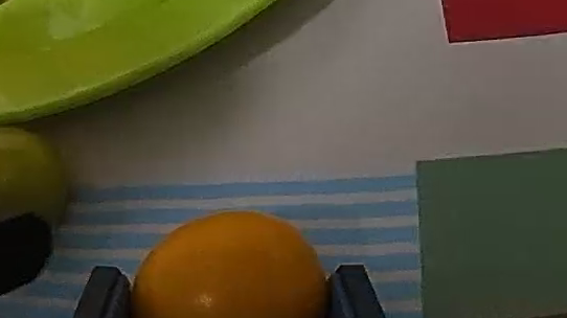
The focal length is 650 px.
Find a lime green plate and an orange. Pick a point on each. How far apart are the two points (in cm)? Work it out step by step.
Lime green plate: at (69, 35), depth ≈ 20.0 cm
Orange: at (231, 294), depth ≈ 10.7 cm
Offset in the image plane ≈ 7.5 cm
Depth offset = 20.0 − 10.7 = 9.3 cm
Straight-line distance = √(offset in the image plane² + depth offset²) = √(7.5² + 9.3²) = 11.9 cm
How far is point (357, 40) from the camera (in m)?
0.17
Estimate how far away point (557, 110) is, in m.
0.14
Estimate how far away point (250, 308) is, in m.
0.11
